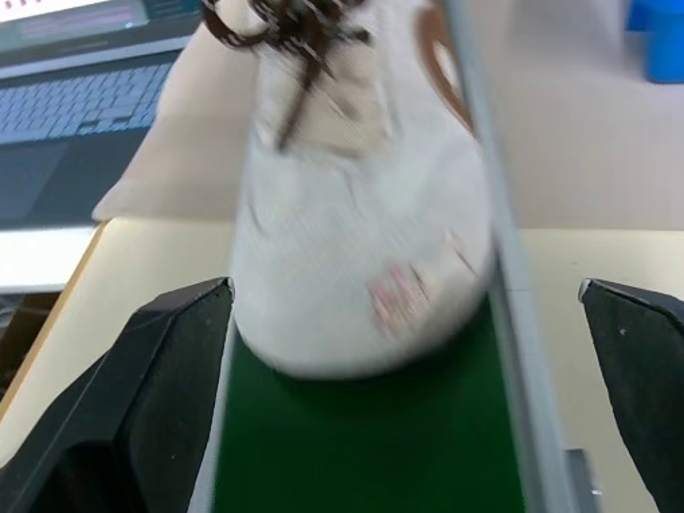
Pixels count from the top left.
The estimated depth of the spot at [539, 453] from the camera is 11.9 centimetres.
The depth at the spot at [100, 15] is 58.5 centimetres.
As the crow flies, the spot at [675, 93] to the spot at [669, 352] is 25.1 centimetres.
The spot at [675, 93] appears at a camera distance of 26.9 centimetres.
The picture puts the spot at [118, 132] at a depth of 49.4 centimetres.
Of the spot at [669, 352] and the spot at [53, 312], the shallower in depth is the spot at [669, 352].
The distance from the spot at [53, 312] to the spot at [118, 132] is 25.5 centimetres.
